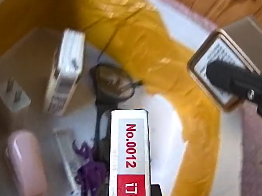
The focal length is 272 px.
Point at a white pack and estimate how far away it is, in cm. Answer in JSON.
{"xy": [65, 69], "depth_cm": 21.9}
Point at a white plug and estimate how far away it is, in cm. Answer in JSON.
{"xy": [13, 99], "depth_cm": 21.8}
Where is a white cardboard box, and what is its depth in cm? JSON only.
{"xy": [226, 157], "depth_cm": 20.5}
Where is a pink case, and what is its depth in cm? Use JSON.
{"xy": [26, 167], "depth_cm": 20.1}
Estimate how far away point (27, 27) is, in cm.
28.8
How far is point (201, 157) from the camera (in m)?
0.244
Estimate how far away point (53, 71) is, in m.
0.232
